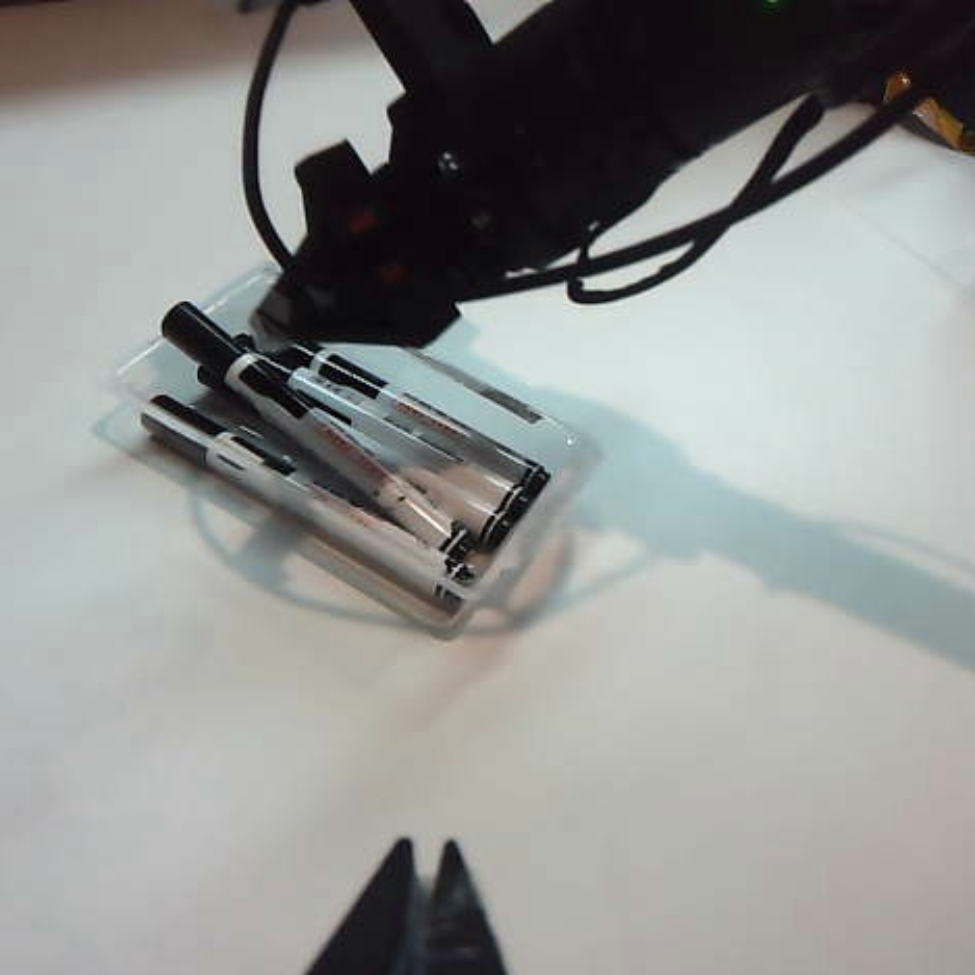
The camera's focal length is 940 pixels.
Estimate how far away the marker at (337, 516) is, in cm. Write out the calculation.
Physical size ≈ 12.4 cm
Edge pixels: (163, 416), (445, 579)
Apparent size = √((445 − 163)² + (579 − 416)²) = 326 px
Depth = focal length × physical size / apparent size = 940 × 12.4 / 326 = 35.8 cm
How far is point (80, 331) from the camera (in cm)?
40.2
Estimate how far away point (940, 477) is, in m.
0.46
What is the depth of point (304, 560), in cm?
35.0
